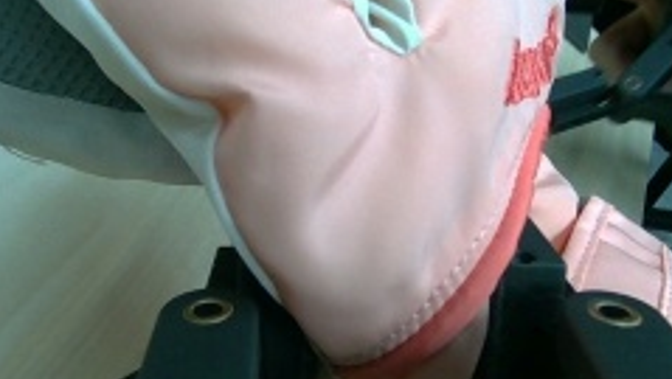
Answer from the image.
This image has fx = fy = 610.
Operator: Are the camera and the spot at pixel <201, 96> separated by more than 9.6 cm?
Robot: No
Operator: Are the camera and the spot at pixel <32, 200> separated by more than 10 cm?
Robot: Yes
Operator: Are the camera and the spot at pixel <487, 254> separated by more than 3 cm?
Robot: Yes
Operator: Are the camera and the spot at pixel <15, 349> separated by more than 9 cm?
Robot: Yes
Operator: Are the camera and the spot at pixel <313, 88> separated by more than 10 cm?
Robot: No
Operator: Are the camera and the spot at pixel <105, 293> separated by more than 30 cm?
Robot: No
